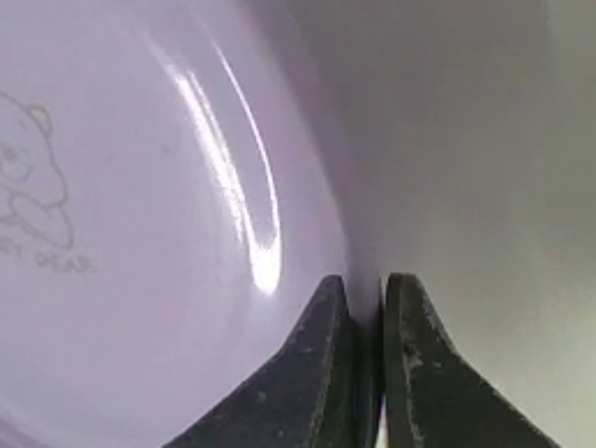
<question>i need the depth for the point at x=493, y=33
Measure in centimeters.</question>
<answer>Approx. 13.9 cm.</answer>
<question>Calculate the distance from the point at x=555, y=430 to the point at x=493, y=33. Measure in centimeters.</question>
<answer>Approx. 7.5 cm.</answer>
<question>distance from the point at x=518, y=368 to the point at x=467, y=100? Measure in centimeters.</question>
<answer>Approx. 5.2 cm.</answer>
<question>How far is the point at x=594, y=347 from where the picture was taken? Measure in centimeters.</question>
<answer>Approx. 15.0 cm.</answer>
<question>Estimate, in the real 3D scene, the distance from the point at x=142, y=63 to the point at x=98, y=26. Measure in centimeters.</question>
<answer>Approx. 1.0 cm.</answer>
<question>If I'm looking through this camera, how far away is the point at x=142, y=63? Measure in centimeters.</question>
<answer>Approx. 16.2 cm.</answer>
